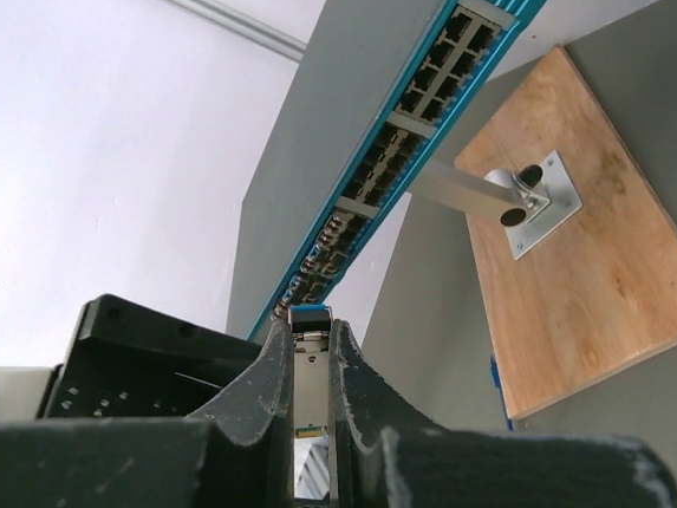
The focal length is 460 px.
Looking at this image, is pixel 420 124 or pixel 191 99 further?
pixel 191 99

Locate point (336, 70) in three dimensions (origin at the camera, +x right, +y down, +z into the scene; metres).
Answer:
(-0.002, -0.145, 0.368)

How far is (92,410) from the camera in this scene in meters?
0.186

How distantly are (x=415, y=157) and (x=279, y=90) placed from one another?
67.2cm

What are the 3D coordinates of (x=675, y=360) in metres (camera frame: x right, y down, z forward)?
(0.265, 0.084, 0.363)

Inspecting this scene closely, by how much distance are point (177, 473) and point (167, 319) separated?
19.2 centimetres

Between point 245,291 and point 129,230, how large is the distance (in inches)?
17.85

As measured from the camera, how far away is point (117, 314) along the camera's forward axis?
0.655 feet

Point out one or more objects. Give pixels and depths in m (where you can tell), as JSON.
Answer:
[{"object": "slim silver plug", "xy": [311, 358]}, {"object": "metal post", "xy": [470, 193], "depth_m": 0.476}, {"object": "orange-brown wooden board", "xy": [571, 251], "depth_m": 0.484}]

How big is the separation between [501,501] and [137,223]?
87.5cm

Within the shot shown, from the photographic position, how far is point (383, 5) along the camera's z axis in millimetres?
293

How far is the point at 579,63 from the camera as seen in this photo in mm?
584

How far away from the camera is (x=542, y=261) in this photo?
1.694 feet

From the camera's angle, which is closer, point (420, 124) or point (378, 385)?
point (378, 385)

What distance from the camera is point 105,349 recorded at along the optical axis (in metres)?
0.195

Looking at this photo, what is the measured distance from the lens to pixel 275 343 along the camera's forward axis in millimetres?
118

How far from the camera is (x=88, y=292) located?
2.638 ft

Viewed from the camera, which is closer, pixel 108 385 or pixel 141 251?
pixel 108 385
